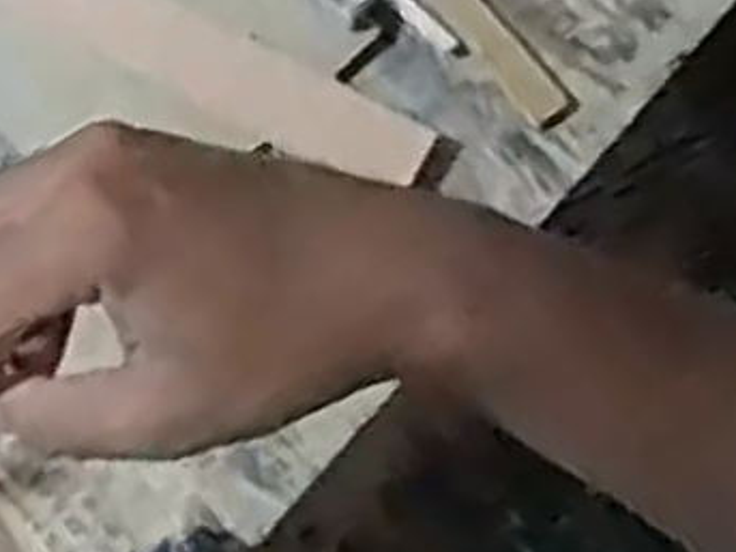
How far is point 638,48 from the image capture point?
78.5 cm

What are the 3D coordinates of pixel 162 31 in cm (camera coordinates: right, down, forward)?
(-9.1, -10.9, 73.3)

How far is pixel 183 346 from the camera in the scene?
1.255 ft

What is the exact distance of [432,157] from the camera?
0.74 metres

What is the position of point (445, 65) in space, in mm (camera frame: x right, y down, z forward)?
(34, -95, 763)

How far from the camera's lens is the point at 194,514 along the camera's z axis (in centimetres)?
70.7

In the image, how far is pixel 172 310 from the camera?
0.38 metres

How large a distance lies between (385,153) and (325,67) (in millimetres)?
47

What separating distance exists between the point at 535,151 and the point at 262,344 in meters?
0.40

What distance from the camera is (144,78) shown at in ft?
2.36

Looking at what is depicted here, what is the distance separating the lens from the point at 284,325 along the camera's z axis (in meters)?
0.39

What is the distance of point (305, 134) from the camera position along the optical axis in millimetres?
736

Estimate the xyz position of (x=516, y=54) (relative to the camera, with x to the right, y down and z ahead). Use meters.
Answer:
(0.066, -0.101, 0.771)

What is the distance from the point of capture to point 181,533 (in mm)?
703
